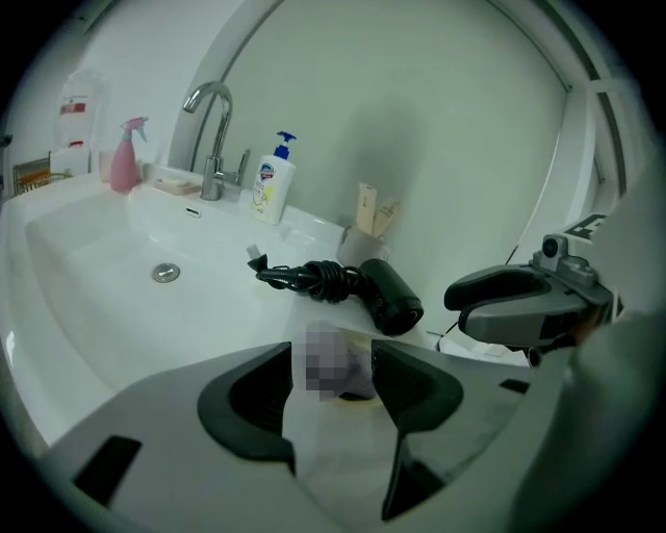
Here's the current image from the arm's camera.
1. Locate a black hair dryer and estimate the distance from the camera (millimetres).
x=385, y=292, 213 millimeters
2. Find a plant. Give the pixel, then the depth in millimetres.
no plant in view
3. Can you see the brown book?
nope
